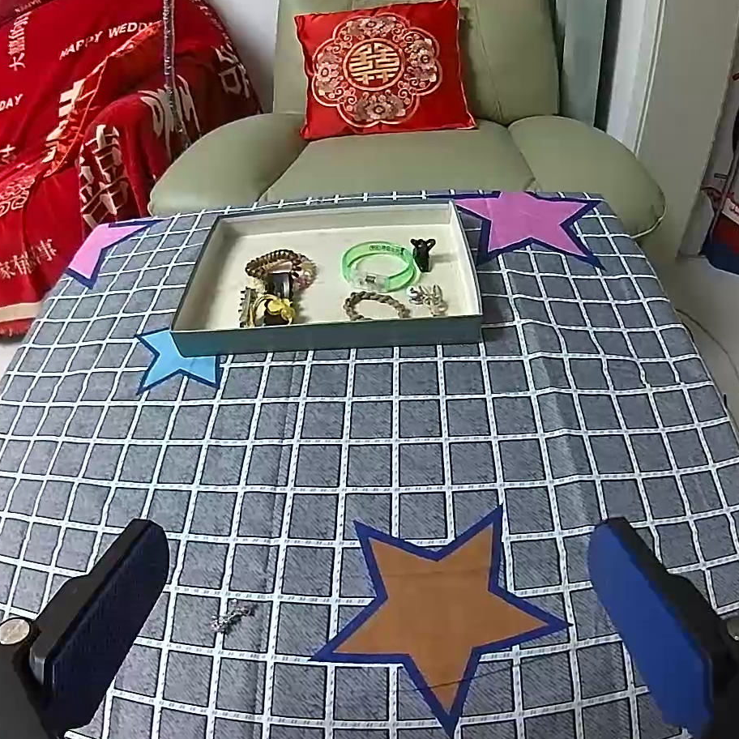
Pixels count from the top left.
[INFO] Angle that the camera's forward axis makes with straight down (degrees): 42
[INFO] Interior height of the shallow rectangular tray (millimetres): 26
